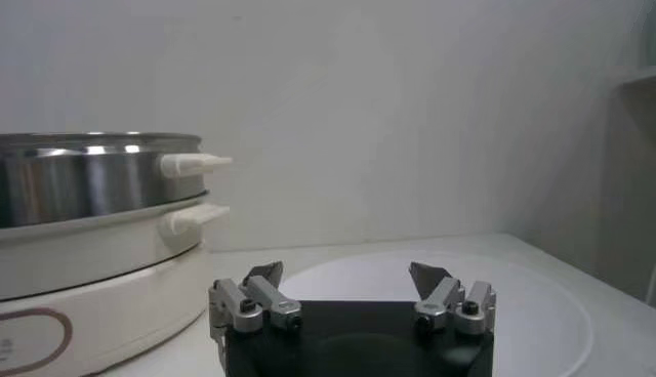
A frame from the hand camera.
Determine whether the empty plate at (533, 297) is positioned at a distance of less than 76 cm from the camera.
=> Yes
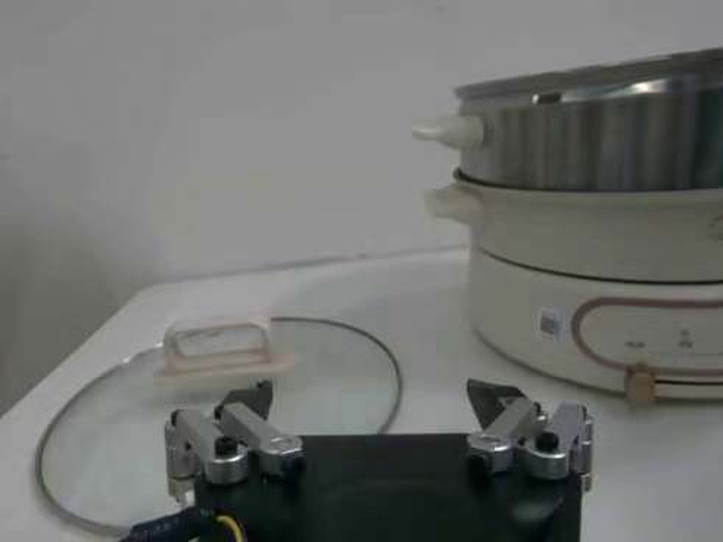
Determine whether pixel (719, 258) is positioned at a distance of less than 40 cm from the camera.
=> Yes
